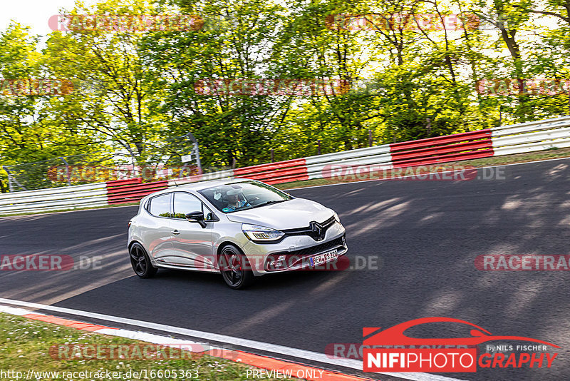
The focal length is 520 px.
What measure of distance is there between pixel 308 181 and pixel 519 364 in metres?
15.5

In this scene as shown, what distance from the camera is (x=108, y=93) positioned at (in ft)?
112

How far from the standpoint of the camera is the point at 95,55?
34.0m

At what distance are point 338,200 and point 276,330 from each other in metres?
8.43

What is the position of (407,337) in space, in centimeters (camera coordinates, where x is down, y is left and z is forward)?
(140, -116, 499)

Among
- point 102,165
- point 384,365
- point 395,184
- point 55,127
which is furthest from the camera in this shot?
point 55,127

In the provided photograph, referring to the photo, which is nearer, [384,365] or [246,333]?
[384,365]

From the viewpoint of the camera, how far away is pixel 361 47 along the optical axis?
2486 centimetres

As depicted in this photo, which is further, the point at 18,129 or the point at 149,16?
the point at 18,129

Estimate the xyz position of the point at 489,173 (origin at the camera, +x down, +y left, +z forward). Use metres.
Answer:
(-0.43, -5.23, 13.39)

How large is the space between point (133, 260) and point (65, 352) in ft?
13.8

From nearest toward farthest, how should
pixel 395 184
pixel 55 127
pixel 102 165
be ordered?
pixel 395 184, pixel 102 165, pixel 55 127

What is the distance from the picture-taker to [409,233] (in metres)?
9.22

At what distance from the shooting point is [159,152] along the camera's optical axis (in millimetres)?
25656

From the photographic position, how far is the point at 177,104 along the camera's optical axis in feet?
84.8

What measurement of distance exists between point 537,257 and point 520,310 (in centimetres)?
185

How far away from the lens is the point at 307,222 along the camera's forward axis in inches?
288

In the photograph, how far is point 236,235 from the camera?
24.3ft

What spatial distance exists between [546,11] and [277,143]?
42.2 ft

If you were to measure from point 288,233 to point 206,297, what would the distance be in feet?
5.21

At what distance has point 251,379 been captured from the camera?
14.0 feet

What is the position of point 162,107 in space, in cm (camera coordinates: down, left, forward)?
(-416, 616, 2627)
